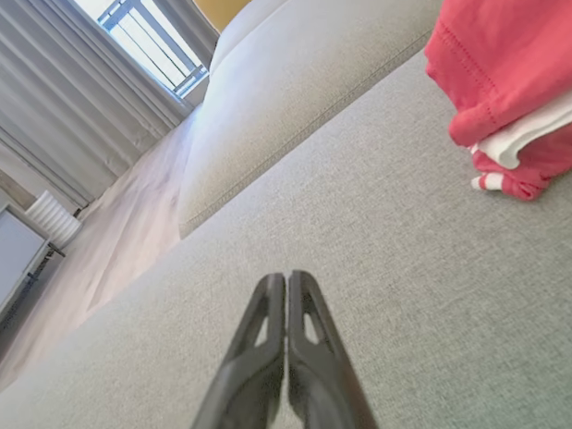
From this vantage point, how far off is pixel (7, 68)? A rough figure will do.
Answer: It's about 351 cm away.
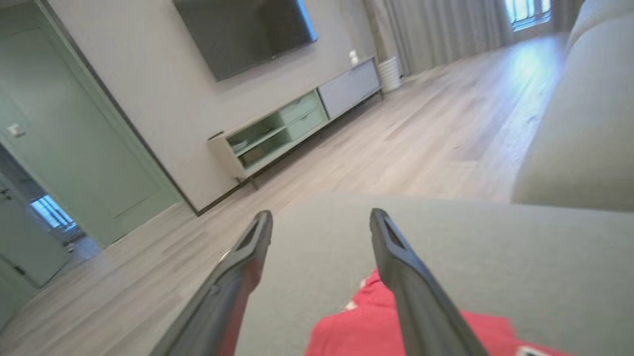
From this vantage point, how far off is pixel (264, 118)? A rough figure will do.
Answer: It's about 212 cm away.
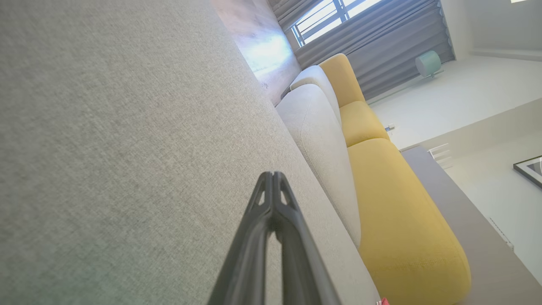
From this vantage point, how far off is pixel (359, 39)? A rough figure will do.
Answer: It's about 305 cm away.
